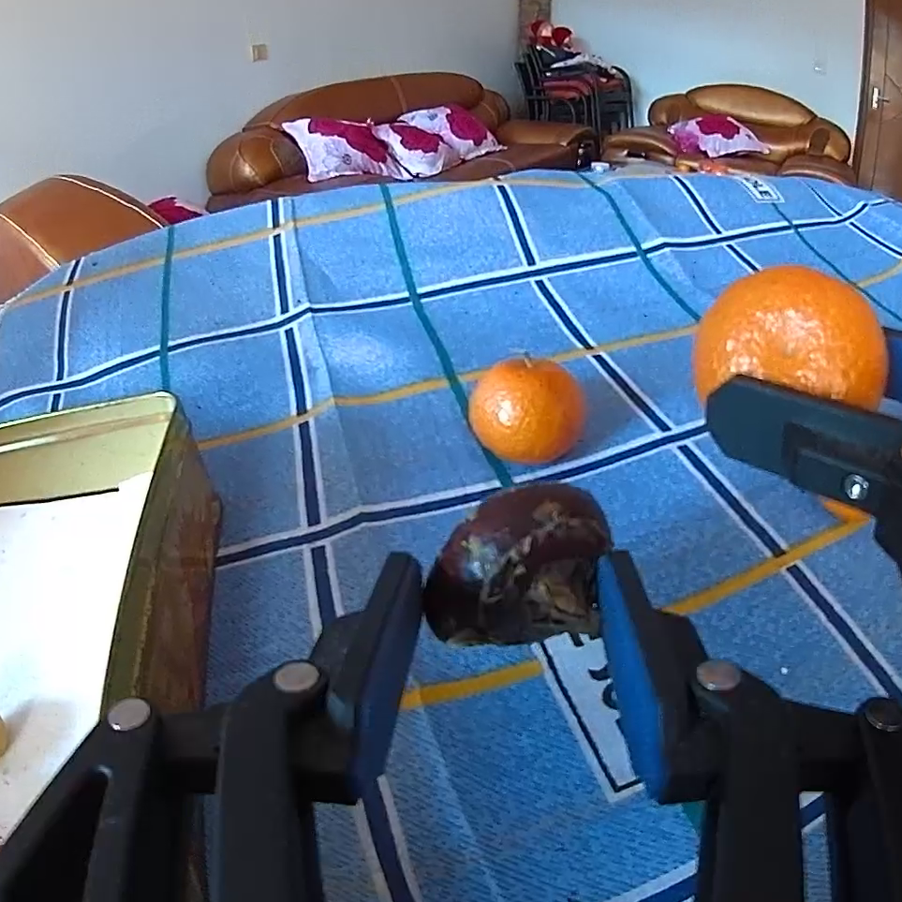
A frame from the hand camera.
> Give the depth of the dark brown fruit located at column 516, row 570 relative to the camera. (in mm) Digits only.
109
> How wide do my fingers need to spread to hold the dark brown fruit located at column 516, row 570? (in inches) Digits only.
1.3
